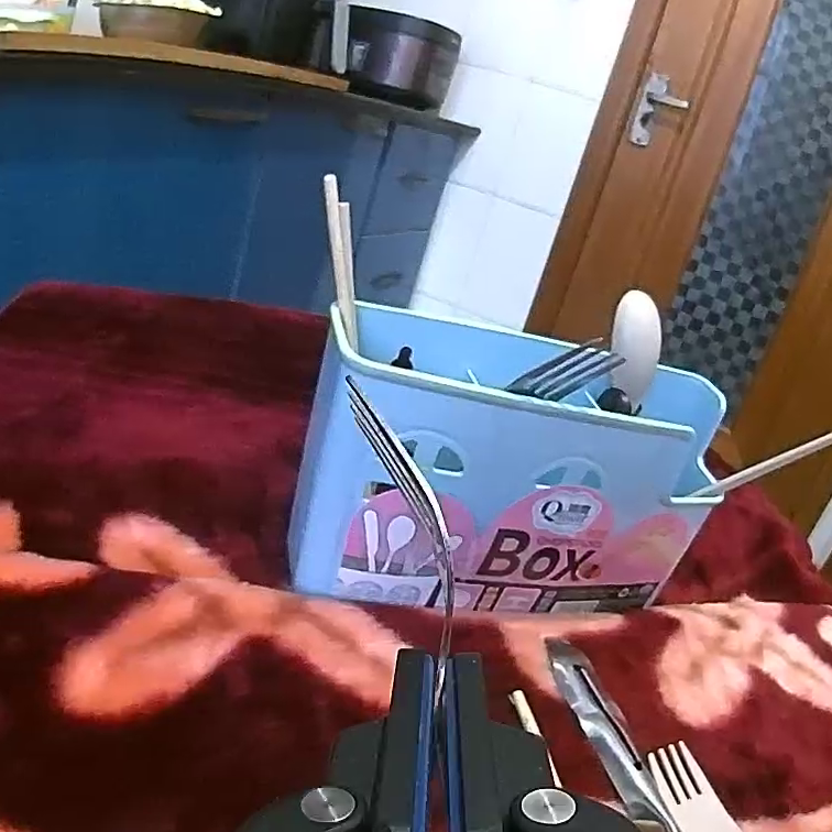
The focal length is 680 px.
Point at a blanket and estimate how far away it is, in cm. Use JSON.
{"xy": [53, 646], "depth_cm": 20.3}
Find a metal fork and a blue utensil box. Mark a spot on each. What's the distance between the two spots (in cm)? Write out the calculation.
Metal fork: pixel (682, 786), depth ≈ 23.0 cm
Blue utensil box: pixel (572, 507), depth ≈ 27.2 cm
Gap in the image plane ≈ 11.2 cm
Depth gap = 27.2 - 23.0 = 4.2 cm
Straight-line distance = √(gap in the image plane² + depth gap²) = √(11.2² + 4.2²) = 12.0 cm
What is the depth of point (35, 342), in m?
0.377
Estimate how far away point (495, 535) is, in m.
0.272
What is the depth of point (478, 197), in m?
1.512
